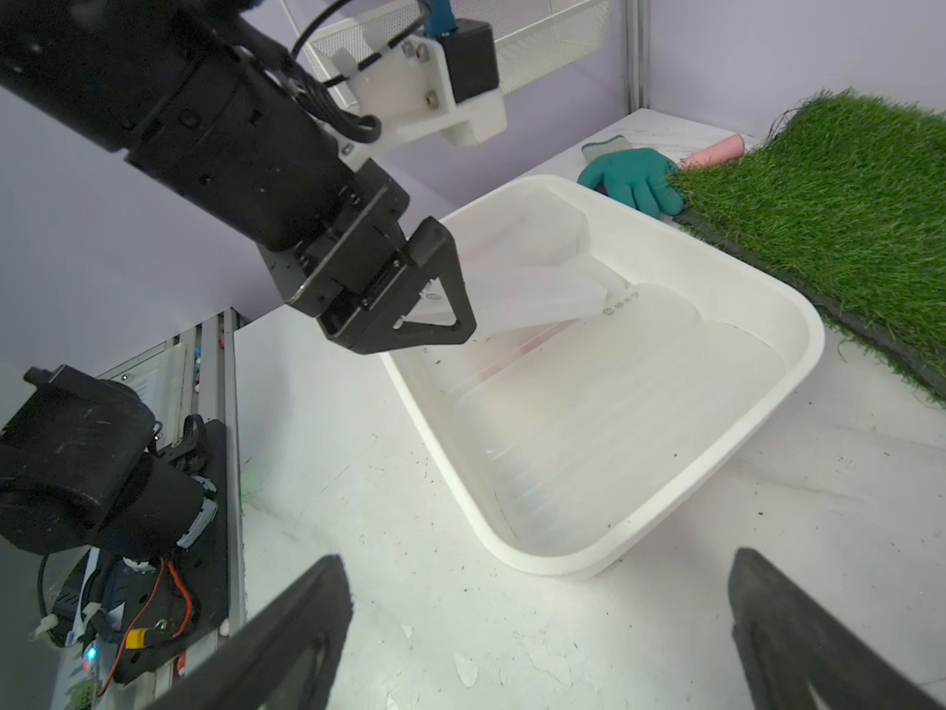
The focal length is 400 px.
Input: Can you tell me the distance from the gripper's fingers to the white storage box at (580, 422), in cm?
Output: 20.6
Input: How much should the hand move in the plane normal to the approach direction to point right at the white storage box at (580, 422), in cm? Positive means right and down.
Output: (3.4, 9.3)
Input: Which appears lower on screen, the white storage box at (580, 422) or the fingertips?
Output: the fingertips
